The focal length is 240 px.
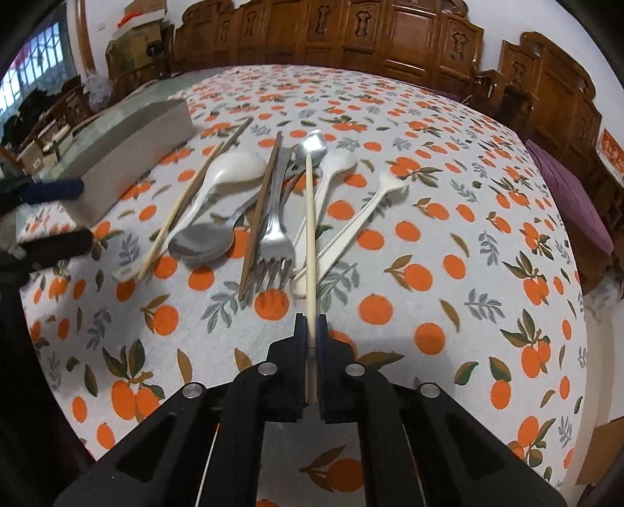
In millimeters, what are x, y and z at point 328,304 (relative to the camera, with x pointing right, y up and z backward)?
(11, -24, -142)

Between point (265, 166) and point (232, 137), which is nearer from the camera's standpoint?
point (265, 166)

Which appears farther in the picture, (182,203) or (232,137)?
(232,137)

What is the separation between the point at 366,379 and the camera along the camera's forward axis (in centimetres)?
7.3

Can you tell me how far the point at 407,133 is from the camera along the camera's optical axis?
0.887 feet

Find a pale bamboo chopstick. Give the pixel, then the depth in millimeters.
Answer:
[309, 234], 162 millimeters

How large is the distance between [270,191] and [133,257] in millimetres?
130

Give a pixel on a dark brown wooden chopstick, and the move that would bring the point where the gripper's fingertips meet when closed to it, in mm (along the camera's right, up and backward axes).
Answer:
[256, 218], offset (-41, 69, -41)

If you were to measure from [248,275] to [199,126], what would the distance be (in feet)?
0.93

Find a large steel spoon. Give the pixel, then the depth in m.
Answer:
[203,240], 0.150 m

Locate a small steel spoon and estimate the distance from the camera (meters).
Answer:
[312, 150], 0.206 meters

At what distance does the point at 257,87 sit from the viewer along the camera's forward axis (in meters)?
0.39

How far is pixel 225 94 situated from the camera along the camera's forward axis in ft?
1.23

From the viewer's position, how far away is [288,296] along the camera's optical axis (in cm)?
14.5

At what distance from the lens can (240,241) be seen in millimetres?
168

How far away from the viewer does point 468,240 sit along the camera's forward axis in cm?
17.1

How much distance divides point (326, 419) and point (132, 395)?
0.419 feet

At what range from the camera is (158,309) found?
0.451 ft

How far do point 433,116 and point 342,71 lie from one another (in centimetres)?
31.8

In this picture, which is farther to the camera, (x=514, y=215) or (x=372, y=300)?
(x=514, y=215)

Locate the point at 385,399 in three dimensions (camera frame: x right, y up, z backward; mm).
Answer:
(23, -42, -62)
